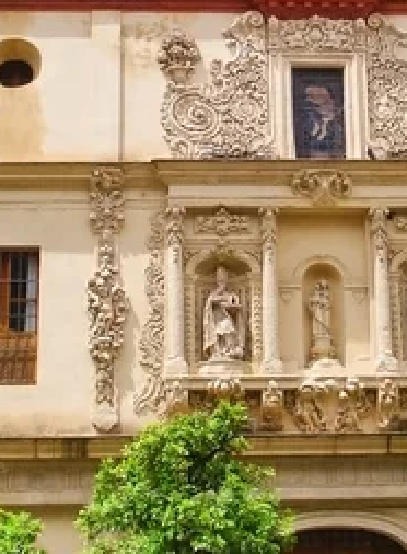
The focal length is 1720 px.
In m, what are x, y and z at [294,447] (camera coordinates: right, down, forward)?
(1.21, 2.27, 23.11)

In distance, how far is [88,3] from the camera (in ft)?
82.3

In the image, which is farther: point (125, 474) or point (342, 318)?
point (342, 318)

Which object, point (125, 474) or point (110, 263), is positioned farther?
point (110, 263)

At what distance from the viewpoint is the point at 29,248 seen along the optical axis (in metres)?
24.2

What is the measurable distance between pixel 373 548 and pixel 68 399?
4.58 metres

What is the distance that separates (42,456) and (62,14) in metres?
6.55

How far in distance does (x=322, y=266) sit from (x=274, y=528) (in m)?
5.69

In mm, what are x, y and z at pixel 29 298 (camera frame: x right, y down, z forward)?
(-2415, 296, 24099)

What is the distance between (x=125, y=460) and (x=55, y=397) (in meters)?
3.56

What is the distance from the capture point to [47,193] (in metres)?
24.3

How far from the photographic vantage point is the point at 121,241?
952 inches

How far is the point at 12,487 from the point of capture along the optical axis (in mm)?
23094

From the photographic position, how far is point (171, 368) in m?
23.5

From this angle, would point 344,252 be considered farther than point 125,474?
Yes

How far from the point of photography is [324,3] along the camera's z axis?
25.2 meters

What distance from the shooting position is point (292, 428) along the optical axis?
76.8ft

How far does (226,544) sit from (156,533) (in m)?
0.80

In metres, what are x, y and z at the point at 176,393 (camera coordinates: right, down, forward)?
(-0.36, 1.55, 23.34)

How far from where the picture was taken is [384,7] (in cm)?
2537

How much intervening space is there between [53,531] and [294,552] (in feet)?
10.6
